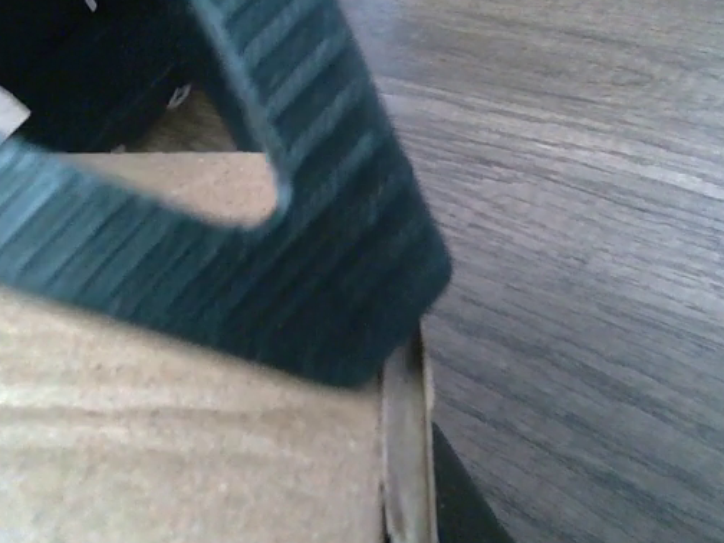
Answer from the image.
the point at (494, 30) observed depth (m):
0.265
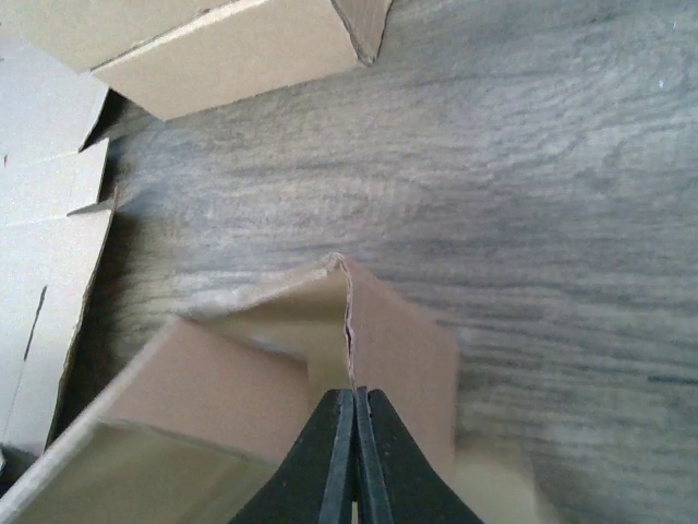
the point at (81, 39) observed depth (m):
0.249
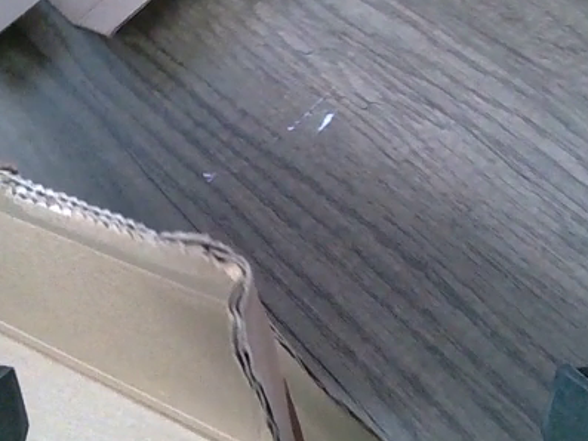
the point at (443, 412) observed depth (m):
0.237
